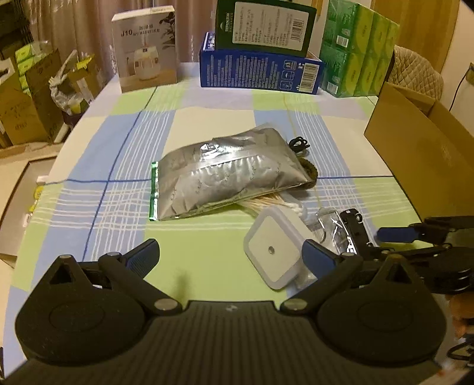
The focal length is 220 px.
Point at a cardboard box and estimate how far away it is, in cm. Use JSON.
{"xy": [412, 138], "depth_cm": 26.3}
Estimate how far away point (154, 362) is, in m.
0.036
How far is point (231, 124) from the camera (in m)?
0.371
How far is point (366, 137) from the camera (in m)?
0.386
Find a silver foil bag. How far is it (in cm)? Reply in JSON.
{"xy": [203, 177], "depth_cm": 24.3}
